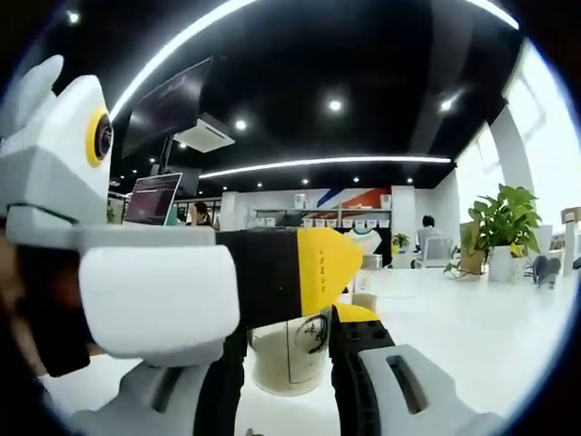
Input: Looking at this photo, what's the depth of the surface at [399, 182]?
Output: approx. 4.790 m
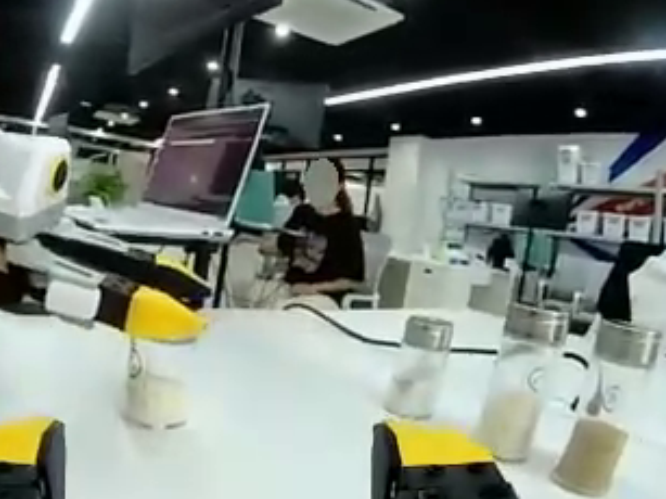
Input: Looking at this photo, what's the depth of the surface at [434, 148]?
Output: approx. 5.968 m
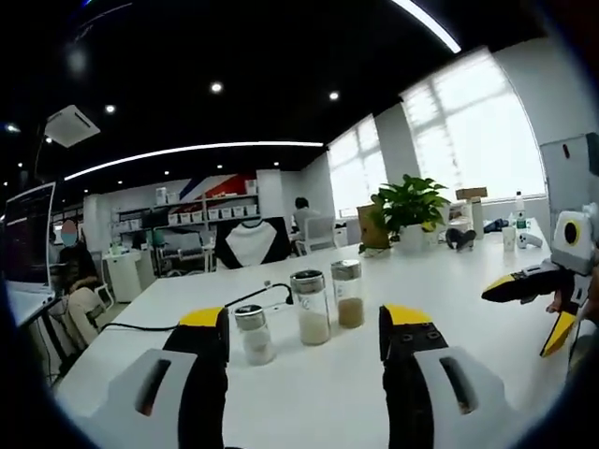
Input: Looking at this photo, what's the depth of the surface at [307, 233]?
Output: approx. 2.605 m
